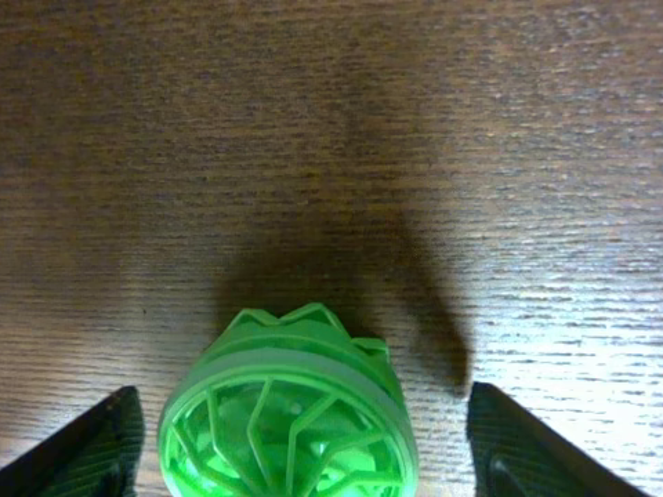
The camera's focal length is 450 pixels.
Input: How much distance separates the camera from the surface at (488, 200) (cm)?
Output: 9.2 cm.
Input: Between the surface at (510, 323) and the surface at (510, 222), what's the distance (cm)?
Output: 2.3 cm.
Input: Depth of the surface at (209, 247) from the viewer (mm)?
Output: 99 mm.
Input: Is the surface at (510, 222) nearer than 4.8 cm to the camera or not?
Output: Nope.
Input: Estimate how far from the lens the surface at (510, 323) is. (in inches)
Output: 3.9 in.
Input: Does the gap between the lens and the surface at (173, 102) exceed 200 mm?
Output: Nope.
